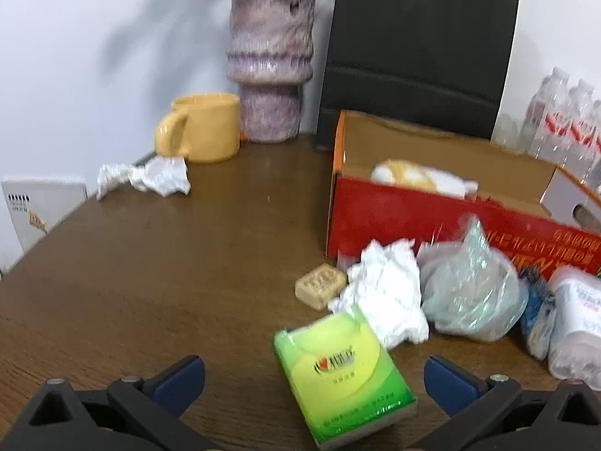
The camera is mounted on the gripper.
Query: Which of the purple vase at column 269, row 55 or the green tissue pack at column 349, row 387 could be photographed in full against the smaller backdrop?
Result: The green tissue pack.
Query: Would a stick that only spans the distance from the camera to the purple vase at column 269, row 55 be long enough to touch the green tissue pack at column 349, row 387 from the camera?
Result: Yes.
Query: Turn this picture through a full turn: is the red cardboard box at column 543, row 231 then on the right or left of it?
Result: Right.
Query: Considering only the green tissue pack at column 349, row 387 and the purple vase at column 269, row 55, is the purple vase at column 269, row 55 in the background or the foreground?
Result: The background.
